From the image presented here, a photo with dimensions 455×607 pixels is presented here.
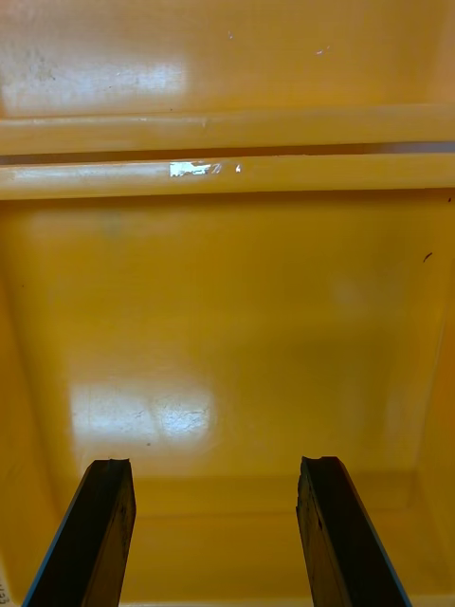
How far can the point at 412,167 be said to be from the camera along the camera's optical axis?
0.163m

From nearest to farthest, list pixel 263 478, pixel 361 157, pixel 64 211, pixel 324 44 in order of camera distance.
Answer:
pixel 361 157
pixel 324 44
pixel 64 211
pixel 263 478

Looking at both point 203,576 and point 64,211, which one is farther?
point 203,576

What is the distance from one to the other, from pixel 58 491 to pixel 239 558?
0.509ft

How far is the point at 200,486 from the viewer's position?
0.991ft

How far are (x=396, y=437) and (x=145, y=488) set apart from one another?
205 mm

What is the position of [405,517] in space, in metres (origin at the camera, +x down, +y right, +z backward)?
(0.185, 0.155, -0.306)

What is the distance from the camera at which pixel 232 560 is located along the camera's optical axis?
0.939 ft

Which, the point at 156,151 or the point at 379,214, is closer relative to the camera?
the point at 156,151

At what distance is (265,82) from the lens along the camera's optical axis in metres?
0.209

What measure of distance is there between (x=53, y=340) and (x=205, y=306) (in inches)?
4.32

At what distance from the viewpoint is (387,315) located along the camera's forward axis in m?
0.255

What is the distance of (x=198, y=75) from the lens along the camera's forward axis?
0.207 meters

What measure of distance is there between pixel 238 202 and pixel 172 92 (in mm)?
72

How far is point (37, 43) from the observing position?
0.202 m

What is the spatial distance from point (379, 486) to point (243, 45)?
333mm

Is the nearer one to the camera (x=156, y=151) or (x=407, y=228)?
(x=156, y=151)

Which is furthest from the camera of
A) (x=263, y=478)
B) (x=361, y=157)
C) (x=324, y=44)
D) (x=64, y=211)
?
(x=263, y=478)

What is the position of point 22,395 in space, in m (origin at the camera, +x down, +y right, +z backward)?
(0.073, -0.141, -0.266)

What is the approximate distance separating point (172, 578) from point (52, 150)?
0.303m

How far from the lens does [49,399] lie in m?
0.276

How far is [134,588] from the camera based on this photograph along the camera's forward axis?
0.898 ft

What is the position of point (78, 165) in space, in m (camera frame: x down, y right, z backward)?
(-0.057, -0.062, -0.163)
